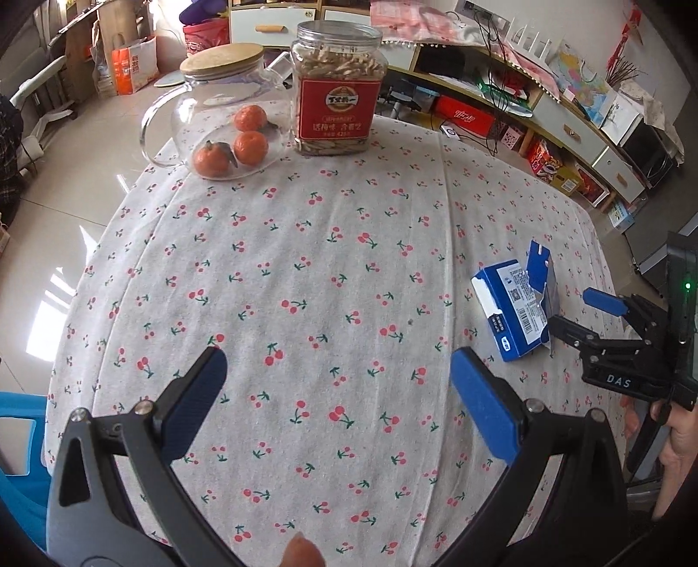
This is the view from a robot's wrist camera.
Checking pixel column 546, row 165 against pixel column 349, row 237, the farther from the camera turns out to be pixel column 546, row 165.
From where the picture was taken, the red label at column 337, row 95 is about 22.1 cm away.
Of the box at column 514, row 314 and pixel column 155, row 127, the one nearer the lens is the box at column 514, row 314.
